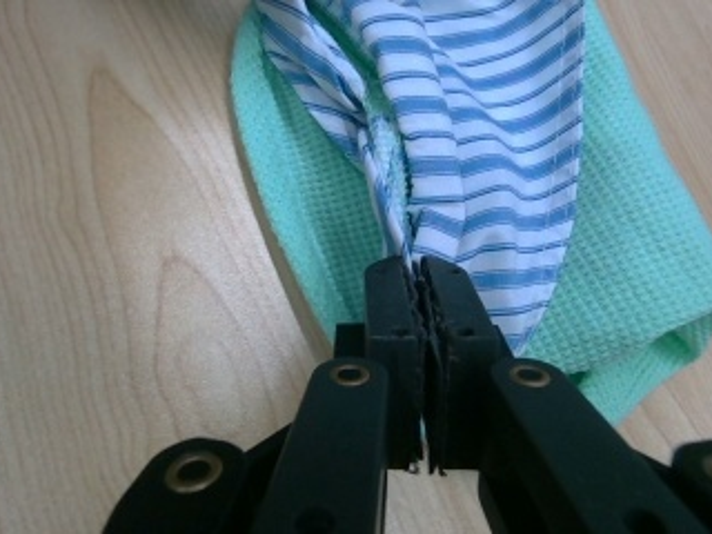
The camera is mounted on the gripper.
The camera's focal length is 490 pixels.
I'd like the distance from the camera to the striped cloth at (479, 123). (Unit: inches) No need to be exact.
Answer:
5 inches, roughly.
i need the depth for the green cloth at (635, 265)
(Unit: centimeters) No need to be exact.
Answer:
I'd estimate 13 centimeters.
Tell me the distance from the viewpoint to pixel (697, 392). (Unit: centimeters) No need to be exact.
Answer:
I'd say 16 centimeters.
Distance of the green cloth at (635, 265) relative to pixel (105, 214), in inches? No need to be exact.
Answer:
It comes to 5 inches.
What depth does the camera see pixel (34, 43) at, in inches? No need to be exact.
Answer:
About 5 inches.
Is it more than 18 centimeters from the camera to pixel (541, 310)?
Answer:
no
